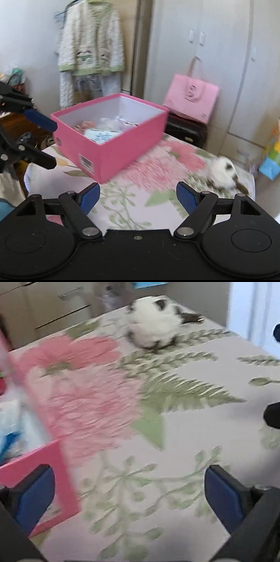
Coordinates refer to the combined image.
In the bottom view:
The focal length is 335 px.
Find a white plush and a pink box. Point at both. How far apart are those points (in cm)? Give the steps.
White plush: pixel (158, 323), depth ≈ 46.3 cm
Pink box: pixel (66, 490), depth ≈ 27.3 cm
Difference across the image ≈ 20.4 cm
Depth difference = 46.3 − 27.3 = 19.0 cm
Straight-line distance = √(difference across the image² + depth difference²) = √(20.4² + 19.0²) = 27.9 cm
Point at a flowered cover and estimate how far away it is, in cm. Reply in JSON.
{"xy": [166, 402], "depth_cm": 41.4}
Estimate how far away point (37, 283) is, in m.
1.14
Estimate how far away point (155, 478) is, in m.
0.33
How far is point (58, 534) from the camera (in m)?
0.29
